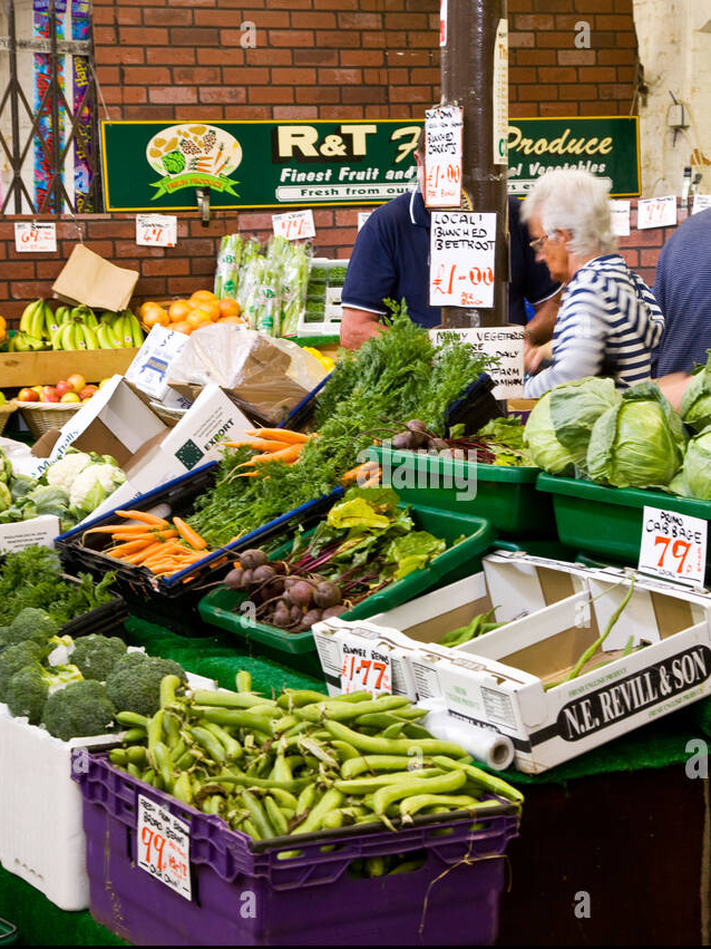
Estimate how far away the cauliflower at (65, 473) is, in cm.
448.8
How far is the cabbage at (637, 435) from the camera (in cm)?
272.9
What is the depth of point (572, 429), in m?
2.88
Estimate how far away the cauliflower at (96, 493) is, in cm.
429.3
